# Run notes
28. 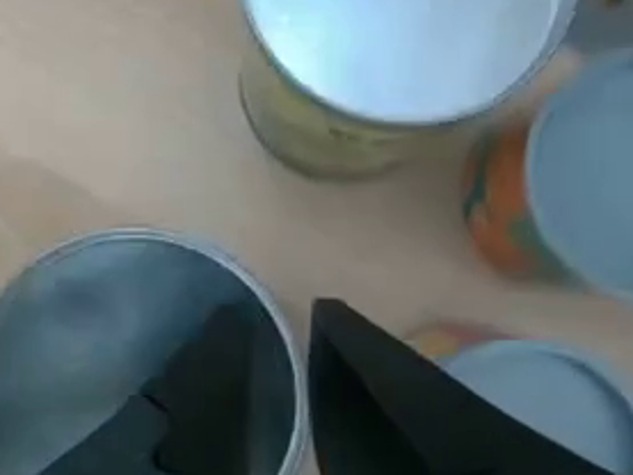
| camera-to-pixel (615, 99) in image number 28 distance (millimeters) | 197 |
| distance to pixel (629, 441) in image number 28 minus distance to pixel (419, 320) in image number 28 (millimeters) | -44 |
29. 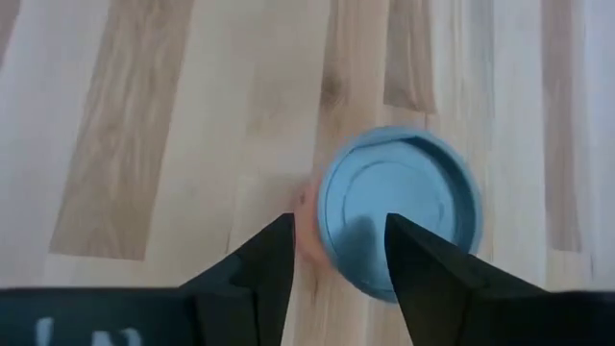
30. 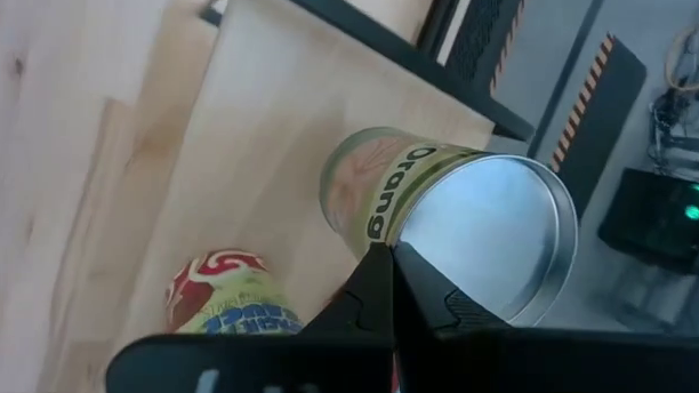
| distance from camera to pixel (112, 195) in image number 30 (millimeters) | 306 |
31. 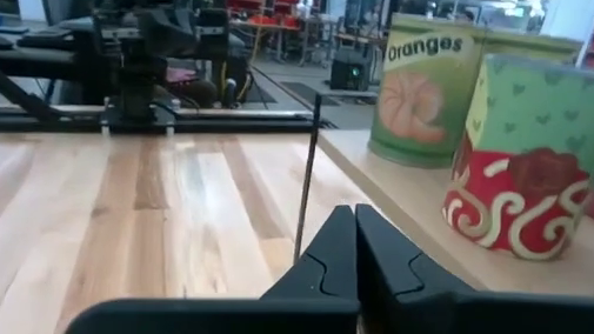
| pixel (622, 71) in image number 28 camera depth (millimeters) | 198 |
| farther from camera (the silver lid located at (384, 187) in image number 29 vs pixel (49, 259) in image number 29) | pixel (49, 259) in image number 29 |
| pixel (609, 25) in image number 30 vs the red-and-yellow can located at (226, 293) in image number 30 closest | red-and-yellow can located at (226, 293) in image number 30 |
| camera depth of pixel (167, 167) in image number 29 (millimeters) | 180 |
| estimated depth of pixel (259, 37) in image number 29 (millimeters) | 203 |
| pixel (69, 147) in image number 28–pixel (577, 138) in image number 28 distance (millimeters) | 155 |
